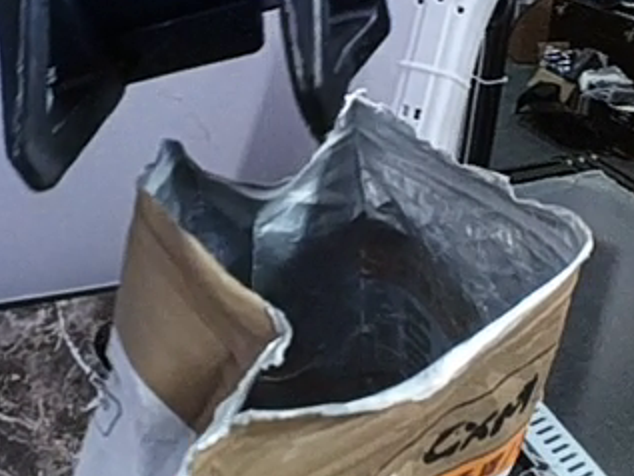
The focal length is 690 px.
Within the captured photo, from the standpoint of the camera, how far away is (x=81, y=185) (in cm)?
65.9

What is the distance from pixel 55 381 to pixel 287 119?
36.7cm

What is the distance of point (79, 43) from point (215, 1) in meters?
0.044

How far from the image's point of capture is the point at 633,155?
3.153 metres

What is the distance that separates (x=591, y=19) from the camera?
345.1cm

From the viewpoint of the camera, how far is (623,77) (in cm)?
329.6

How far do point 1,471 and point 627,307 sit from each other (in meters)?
0.619

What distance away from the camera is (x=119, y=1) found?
199 millimetres

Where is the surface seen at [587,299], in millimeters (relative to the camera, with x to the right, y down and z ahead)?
(291, 67, 701)

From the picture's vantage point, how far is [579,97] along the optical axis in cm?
325.9

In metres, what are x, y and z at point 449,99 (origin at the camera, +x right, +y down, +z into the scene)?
(0.102, -0.102, 0.508)

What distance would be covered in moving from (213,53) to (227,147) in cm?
51.0

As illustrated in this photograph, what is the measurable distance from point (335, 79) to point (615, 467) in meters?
0.483

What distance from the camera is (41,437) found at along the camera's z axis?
0.485m

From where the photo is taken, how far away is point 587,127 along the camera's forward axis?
3.280 metres

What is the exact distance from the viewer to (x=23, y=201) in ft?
2.096

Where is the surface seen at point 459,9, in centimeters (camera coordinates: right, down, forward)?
(11.2, -16.9, 49.5)
